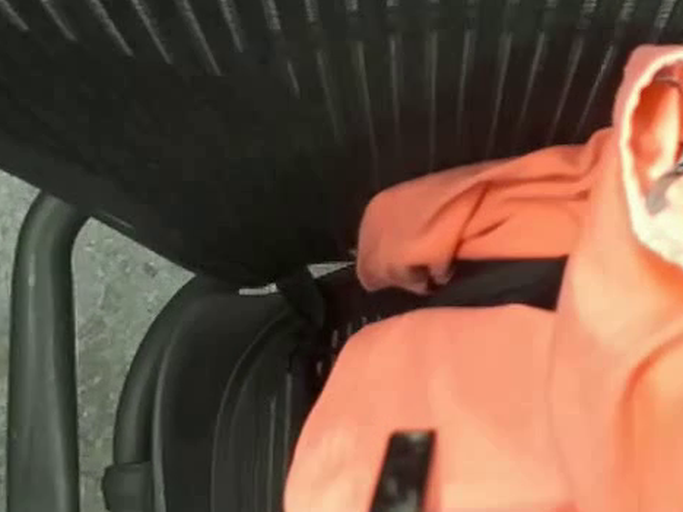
**What distance separates the surface at x=41, y=406 from the camera?**
Roughly 20.6 inches

**Find the depth of the surface at x=555, y=238.**
Roughly 14.1 inches

**How far back from the lens is the surface at x=483, y=247?**
Roughly 15.1 inches

**How far from the surface at x=593, y=172 is the surface at x=555, y=238?**
Roughly 1.1 inches

**Depth estimate for the surface at x=526, y=336, please.**
Roughly 13.1 inches

**I'd like the distance from the camera to the surface at x=126, y=441.**
Roughly 28.2 inches

**If I'm looking through this camera, how far away is the surface at x=593, y=172?**
Roughly 13.5 inches

**what is distance of the surface at x=97, y=108 to the camera**
Roughly 13.1 inches

